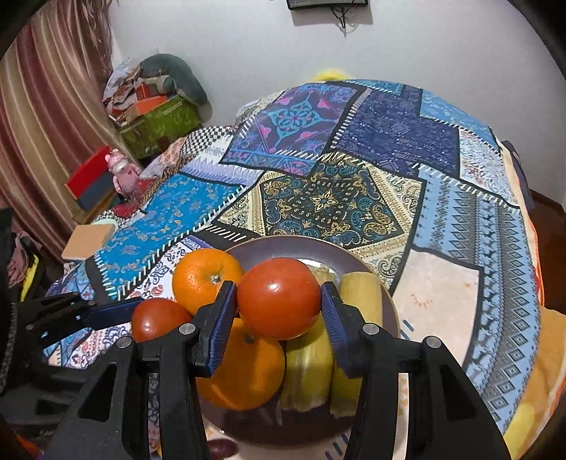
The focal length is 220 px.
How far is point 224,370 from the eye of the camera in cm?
10.6

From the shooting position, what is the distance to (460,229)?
191 mm

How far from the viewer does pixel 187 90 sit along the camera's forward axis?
1134mm

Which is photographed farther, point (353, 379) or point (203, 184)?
point (203, 184)

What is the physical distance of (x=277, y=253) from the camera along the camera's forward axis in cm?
21.3

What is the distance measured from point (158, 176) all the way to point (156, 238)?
60.7 cm

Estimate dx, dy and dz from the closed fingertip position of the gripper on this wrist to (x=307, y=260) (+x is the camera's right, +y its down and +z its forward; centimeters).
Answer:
(2.8, -1.3, 7.7)

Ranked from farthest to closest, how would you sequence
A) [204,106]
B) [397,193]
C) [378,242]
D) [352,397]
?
[204,106]
[397,193]
[378,242]
[352,397]

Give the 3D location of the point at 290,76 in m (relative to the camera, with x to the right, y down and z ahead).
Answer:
(0.083, -0.903, 1.012)

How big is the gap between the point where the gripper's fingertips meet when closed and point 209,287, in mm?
58

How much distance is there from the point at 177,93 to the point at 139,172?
29.96 inches

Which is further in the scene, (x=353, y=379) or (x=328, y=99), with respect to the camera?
(x=328, y=99)

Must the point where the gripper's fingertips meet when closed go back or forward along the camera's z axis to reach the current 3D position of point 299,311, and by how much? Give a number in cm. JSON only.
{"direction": "back", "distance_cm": 2.9}

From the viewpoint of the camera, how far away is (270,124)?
39.8 centimetres

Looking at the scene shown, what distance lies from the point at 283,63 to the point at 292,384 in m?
1.35

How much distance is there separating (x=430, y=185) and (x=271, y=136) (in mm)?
289

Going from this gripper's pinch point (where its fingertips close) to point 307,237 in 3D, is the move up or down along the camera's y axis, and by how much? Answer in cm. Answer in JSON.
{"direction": "up", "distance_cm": 3.4}

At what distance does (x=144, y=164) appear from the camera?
1.28 metres

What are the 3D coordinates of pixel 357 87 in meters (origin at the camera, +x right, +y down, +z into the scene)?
(0.179, -0.325, 0.379)

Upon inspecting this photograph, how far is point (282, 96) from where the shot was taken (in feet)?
1.46

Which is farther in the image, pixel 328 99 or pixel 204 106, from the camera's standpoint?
pixel 204 106

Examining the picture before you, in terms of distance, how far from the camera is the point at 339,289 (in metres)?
0.17

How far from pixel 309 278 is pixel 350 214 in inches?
5.82

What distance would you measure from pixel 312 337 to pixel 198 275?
3.74 inches

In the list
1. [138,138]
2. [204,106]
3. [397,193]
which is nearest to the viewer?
[397,193]

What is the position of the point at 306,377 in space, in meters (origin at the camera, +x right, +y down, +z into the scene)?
(0.019, 0.092, 0.119)

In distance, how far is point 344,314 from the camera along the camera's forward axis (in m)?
0.09
